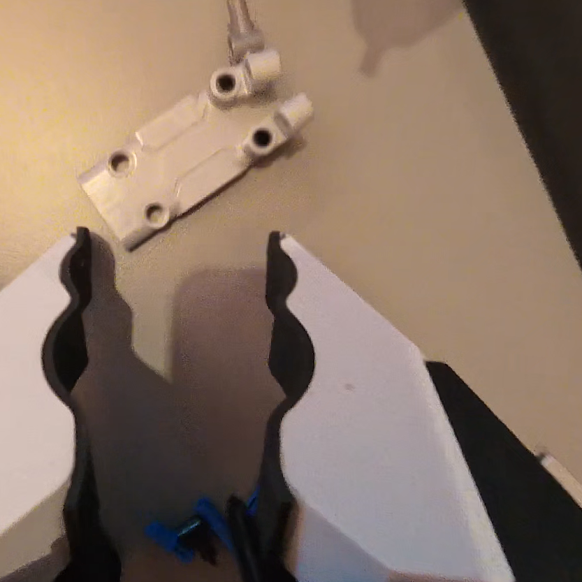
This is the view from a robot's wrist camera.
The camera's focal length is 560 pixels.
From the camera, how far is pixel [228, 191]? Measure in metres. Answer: 0.156
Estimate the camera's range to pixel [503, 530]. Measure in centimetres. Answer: 7.2
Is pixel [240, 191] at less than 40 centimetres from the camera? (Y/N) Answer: Y.
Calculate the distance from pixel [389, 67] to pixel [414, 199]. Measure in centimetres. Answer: 3.7
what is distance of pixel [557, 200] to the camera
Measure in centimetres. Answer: 18.0
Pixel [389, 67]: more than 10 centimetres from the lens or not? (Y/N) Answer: Y.
